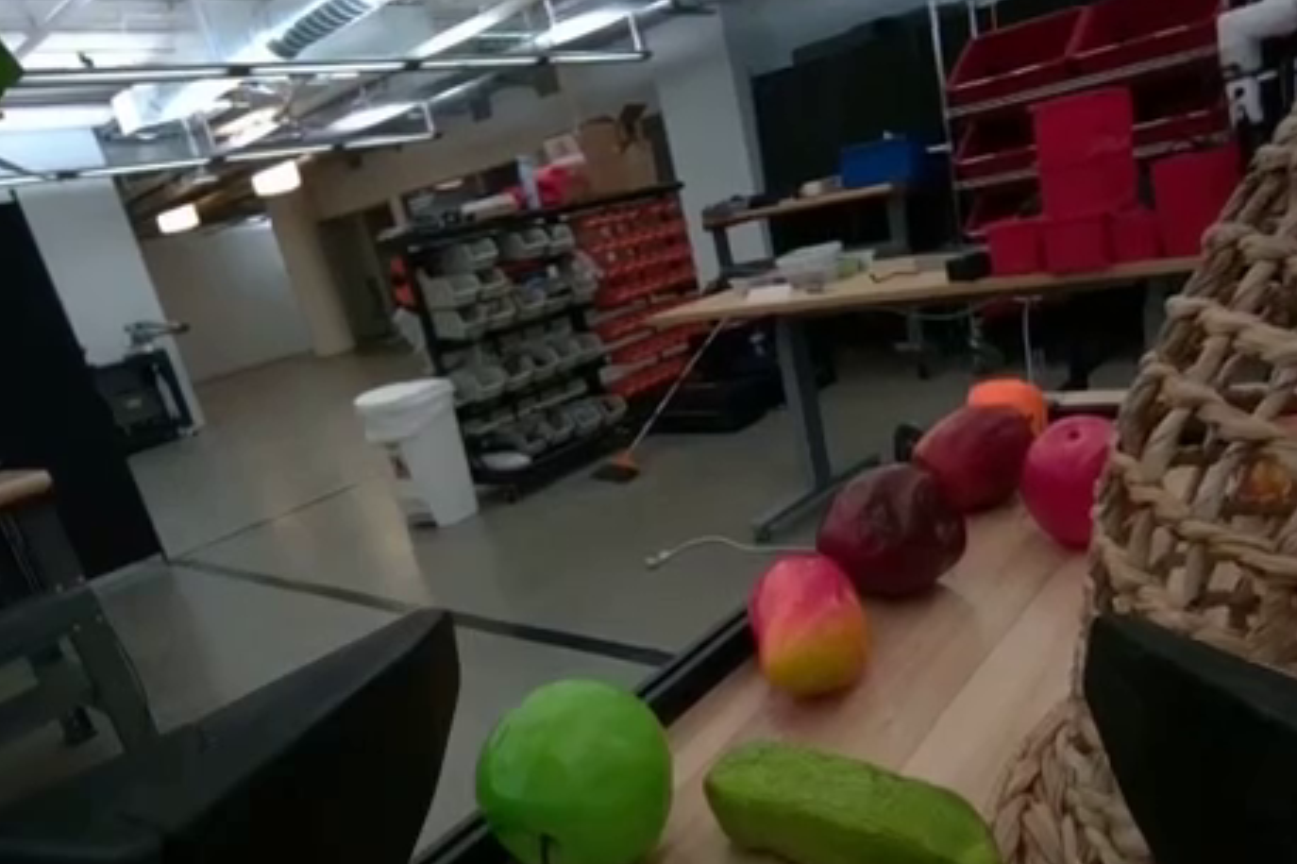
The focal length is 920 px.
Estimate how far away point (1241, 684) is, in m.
0.084
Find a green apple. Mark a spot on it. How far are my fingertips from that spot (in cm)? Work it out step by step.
Where the fingertips would meet: at (795, 661), depth ≈ 11.0 cm
Green apple: at (573, 771), depth ≈ 36.2 cm
Ahead = object depth − fingertip depth = 36.2 − 11.0 = 25.2 cm
Right of the fingertips ≈ -6.4 cm
Down from the fingertips ≈ 8.8 cm
Total distance = √(ahead² + right² + down²) = √(25.2² + (-6.4)² + 8.8²) = 27.4 cm
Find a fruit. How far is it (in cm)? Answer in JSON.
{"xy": [887, 834], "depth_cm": 32.7}
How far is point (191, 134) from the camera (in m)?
5.239
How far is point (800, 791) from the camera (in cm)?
35.2
